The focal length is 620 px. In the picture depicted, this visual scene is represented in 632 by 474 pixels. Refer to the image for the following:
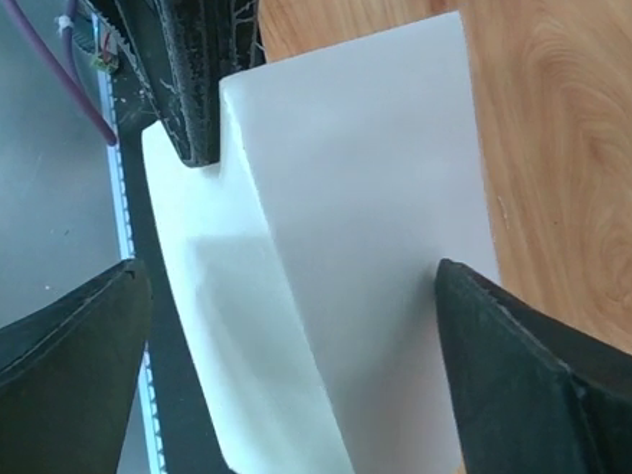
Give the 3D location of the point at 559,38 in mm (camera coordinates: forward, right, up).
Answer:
(341, 135, 111)

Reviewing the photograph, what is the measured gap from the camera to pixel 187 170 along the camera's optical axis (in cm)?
14.3

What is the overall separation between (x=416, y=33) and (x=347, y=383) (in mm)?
76

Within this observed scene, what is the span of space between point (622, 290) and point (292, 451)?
23.4 centimetres

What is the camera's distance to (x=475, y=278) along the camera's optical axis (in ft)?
0.415

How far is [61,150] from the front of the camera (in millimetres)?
454

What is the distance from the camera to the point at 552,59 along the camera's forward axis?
341 millimetres

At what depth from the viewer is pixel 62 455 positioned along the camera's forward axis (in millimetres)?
95

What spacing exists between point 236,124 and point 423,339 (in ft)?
0.214

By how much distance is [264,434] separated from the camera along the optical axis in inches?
6.38

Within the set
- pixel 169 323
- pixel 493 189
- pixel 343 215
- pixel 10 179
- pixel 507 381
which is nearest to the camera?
pixel 507 381

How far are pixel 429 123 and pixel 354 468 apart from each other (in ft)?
0.248

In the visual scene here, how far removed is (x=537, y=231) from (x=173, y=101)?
0.263m

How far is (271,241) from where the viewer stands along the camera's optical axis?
0.121 m

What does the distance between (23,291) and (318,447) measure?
38.1 centimetres

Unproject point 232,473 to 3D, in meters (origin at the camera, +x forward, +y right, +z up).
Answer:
(0.379, -0.051, -0.142)

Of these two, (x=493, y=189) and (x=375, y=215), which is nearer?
(x=375, y=215)

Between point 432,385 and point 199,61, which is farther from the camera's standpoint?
point 432,385

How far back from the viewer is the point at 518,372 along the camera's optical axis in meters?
0.096

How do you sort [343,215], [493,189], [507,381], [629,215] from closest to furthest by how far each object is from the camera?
[507,381] → [343,215] → [629,215] → [493,189]

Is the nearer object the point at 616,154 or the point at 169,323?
the point at 616,154

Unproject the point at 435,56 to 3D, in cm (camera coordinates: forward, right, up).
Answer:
(13.6, 2.6, 4.0)

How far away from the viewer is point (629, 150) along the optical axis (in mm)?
324
